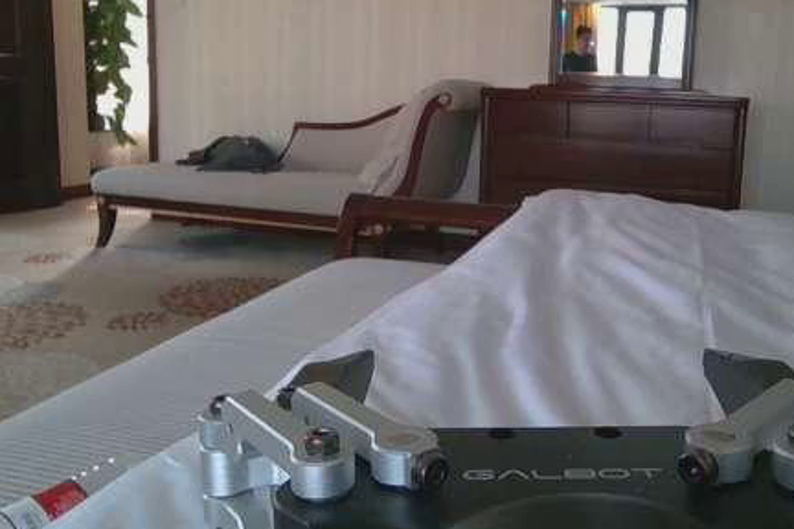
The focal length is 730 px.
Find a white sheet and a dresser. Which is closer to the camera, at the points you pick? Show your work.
White sheet: at (578, 318), depth ≈ 80.9 cm
Dresser: at (658, 144), depth ≈ 309.5 cm
Comparison: 80.9 < 309.5
Closer to the camera: white sheet
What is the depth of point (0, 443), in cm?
83.5
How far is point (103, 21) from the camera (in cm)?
469.0
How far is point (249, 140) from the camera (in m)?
3.776
